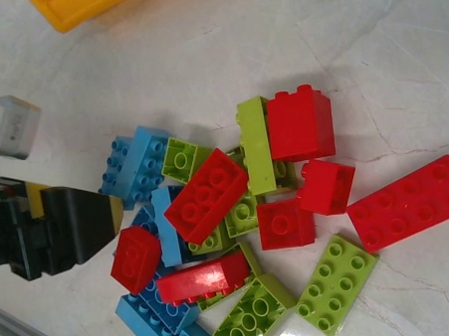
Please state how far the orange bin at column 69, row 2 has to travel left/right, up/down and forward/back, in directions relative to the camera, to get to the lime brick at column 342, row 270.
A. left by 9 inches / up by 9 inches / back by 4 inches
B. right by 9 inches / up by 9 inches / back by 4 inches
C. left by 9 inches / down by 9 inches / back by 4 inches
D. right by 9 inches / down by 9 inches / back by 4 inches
D.
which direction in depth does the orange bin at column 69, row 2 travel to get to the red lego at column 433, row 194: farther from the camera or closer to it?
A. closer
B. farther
A.
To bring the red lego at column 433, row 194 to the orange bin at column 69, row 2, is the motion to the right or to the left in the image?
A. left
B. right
A.
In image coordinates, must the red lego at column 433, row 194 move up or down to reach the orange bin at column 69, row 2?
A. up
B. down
A.
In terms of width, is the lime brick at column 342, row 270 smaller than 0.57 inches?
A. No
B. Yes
A.
